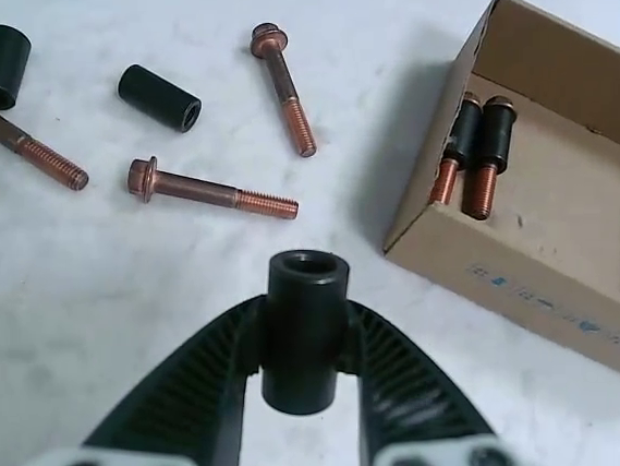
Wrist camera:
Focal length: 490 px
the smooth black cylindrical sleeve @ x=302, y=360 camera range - 120 millimetres.
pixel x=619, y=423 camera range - 208 millimetres.
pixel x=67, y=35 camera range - 250 millimetres.
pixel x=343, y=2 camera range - 300 millimetres.
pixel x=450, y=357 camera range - 208 millimetres.
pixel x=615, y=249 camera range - 249 millimetres.
